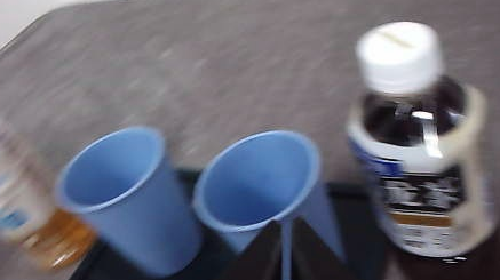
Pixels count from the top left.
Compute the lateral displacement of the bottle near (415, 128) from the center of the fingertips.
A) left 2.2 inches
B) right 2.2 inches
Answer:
B
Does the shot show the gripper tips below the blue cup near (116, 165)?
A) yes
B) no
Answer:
A
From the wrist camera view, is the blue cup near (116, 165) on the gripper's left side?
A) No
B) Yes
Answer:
B
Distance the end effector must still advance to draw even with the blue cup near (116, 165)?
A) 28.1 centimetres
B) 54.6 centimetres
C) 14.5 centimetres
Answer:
A
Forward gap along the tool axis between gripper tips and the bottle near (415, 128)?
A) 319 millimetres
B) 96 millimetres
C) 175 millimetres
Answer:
B
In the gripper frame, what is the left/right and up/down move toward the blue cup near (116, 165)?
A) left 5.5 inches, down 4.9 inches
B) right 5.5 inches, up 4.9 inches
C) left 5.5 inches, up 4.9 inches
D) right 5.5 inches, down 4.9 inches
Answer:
A
